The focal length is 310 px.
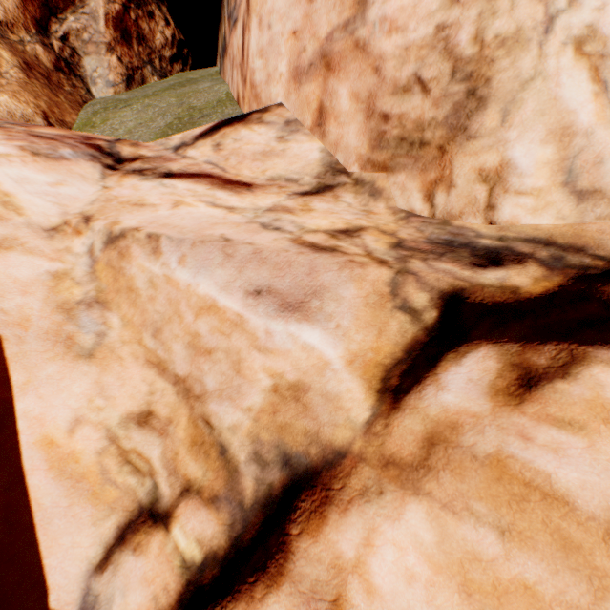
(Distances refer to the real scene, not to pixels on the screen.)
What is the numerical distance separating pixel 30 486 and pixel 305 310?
2946mm

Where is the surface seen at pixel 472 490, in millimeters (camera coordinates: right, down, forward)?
(958, 1062, 1749)

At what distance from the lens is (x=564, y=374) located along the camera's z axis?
2026mm

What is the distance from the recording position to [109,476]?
2.88m

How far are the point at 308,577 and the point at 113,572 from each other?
5.69 feet

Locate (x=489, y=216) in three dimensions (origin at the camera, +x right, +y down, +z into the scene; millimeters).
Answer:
(2051, -989, 3401)

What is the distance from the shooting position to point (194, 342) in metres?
3.40

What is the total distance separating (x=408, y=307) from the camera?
2.85 meters

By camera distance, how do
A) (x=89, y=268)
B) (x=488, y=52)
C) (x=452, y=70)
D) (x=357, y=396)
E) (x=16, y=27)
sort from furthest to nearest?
(x=16, y=27) → (x=89, y=268) → (x=452, y=70) → (x=488, y=52) → (x=357, y=396)

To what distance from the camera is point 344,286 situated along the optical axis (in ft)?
9.98

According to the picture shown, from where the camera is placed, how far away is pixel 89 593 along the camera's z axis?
242cm

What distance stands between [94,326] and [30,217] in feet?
6.41

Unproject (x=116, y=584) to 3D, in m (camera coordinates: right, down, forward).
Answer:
(-1.45, 2.16, 2.36)

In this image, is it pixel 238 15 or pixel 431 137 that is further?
pixel 238 15

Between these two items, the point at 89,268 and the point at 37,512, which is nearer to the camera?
the point at 37,512

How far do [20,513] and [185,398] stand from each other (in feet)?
5.10

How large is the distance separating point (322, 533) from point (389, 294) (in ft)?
6.44

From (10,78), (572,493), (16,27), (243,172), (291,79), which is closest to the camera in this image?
(572,493)

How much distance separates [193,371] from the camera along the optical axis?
3.35 m

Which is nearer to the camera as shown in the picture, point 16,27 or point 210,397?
point 210,397

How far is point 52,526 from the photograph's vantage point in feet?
8.63

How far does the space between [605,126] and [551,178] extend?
0.55 meters

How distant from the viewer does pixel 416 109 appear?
3769 mm
